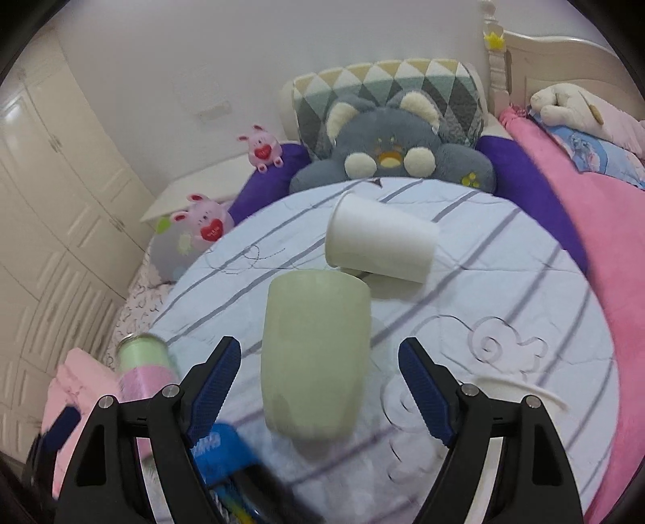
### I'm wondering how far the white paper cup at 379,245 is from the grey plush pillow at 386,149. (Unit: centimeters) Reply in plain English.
About 58.5 cm.

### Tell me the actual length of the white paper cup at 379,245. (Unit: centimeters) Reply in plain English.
Estimated 8.7 cm.

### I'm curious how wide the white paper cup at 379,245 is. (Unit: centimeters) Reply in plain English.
My estimate is 5.9 cm.

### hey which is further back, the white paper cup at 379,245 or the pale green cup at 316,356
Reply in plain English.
That would be the white paper cup.

